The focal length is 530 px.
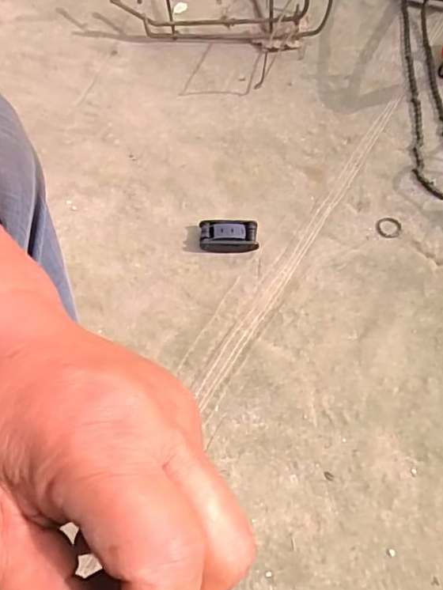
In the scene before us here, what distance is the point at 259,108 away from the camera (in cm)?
89.1

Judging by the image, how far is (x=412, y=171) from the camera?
82.8 centimetres

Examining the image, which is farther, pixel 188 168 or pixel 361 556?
pixel 188 168

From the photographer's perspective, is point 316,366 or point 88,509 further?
point 316,366

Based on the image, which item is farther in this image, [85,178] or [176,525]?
[85,178]

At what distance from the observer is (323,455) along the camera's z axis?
26.38 inches

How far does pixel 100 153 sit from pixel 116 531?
825 millimetres

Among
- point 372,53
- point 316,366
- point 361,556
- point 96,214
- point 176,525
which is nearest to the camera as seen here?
point 176,525

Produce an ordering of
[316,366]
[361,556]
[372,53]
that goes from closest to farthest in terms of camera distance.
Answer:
[361,556] → [316,366] → [372,53]

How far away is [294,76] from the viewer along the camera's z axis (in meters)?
0.912

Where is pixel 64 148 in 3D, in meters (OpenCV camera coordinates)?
(-0.266, -0.249, 0.893)

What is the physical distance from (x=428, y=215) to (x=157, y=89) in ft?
1.651

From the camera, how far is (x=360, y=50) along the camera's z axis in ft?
3.017

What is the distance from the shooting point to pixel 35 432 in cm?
15.1

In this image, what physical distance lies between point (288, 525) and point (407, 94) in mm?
696

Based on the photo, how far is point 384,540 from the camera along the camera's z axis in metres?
0.625

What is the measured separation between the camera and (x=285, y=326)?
0.741 metres

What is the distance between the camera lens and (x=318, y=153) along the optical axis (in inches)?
33.61

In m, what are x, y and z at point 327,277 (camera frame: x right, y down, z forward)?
(0.153, -0.025, 0.769)

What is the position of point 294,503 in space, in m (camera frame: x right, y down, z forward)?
(0.088, 0.250, 0.647)

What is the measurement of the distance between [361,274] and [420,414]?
20.7 centimetres

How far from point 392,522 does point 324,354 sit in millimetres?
215

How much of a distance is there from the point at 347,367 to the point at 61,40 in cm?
80.1
